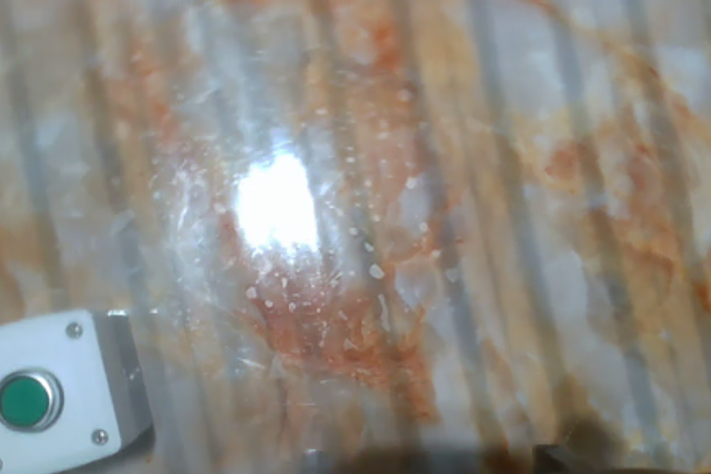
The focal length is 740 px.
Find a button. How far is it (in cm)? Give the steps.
Pixel: (27, 399)
Edges: (27, 371), (27, 430)
Size in the image = 430 − 371 = 59 px
Physical size ≈ 2.8 cm
Depth = focal length × physical size / size in the image = 740 × 2.8 / 59 = 35.1 cm
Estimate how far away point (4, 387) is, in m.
0.354
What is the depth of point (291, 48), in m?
0.438
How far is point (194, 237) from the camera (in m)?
0.436
